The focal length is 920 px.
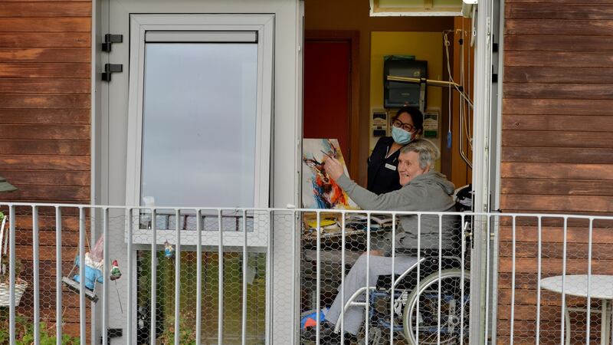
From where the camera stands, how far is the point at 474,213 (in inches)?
179

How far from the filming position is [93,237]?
5.17 m

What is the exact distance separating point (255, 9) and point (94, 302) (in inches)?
75.6

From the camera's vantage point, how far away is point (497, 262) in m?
5.11

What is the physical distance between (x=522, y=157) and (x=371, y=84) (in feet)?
11.5

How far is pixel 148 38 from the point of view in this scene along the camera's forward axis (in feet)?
18.0

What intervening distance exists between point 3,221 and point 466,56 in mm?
4163

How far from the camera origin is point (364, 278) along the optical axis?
200 inches

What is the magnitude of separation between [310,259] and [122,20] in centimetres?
182

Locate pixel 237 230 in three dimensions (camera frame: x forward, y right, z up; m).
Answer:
(5.29, -0.39, -0.33)

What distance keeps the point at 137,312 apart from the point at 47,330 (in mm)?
516

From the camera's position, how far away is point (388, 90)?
26.9 feet

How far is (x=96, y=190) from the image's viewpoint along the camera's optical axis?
5.47 m

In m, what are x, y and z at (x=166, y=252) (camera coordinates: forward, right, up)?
(5.05, -0.77, -0.44)

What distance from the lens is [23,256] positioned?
544 cm

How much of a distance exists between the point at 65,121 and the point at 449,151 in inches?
153

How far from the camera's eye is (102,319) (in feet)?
17.4

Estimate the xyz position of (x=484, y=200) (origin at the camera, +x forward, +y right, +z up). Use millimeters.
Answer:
(4910, 950, -149)
